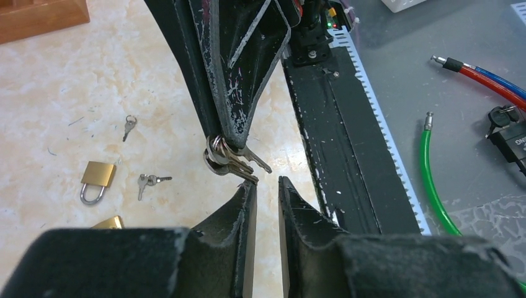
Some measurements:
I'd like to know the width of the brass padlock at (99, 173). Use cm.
My estimate is 3.7 cm.

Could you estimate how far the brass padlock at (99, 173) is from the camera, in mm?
360 mm.

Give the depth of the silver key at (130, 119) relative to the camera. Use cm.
Around 40.5 cm.

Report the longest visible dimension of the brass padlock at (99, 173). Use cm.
About 5.8 cm.

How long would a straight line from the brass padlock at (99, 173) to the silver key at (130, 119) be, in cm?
That's roughly 9.2 cm.

